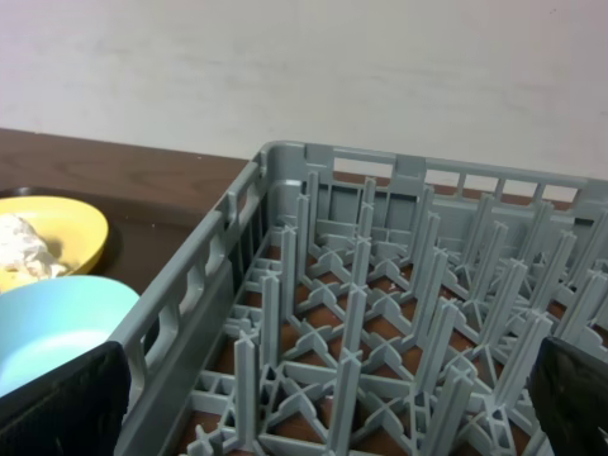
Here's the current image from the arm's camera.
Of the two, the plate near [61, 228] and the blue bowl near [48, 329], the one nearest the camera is the blue bowl.
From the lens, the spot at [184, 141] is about 64.3 centimetres away.
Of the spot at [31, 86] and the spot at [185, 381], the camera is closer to the spot at [185, 381].
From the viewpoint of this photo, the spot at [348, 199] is 44.2 centimetres away.
